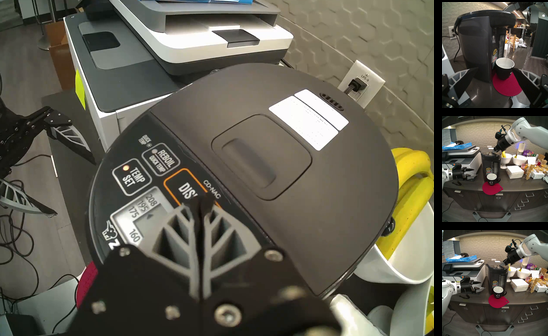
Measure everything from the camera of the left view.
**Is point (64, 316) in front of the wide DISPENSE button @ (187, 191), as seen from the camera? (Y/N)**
N

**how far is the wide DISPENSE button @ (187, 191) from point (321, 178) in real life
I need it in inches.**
3.7 inches

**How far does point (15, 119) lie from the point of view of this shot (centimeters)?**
21.5 centimeters

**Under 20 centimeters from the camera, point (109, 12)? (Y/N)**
N

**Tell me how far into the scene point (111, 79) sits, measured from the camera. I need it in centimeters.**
31.5 centimeters

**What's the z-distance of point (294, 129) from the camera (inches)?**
6.6 inches

